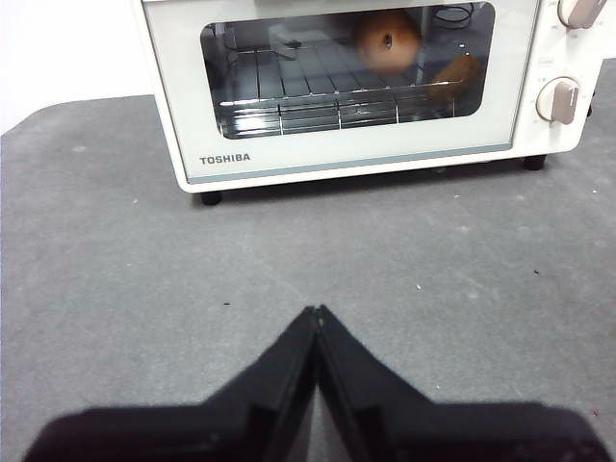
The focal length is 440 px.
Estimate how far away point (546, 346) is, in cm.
25.5
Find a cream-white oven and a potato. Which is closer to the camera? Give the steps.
Cream-white oven: pixel (366, 144), depth ≈ 38.1 cm
Potato: pixel (388, 41), depth ≈ 34.0 cm
Comparison: 34.0 < 38.1
Closer to the camera: potato
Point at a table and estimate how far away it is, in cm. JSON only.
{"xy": [116, 260], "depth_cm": 35.0}
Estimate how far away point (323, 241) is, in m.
0.355
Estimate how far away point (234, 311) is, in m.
0.295
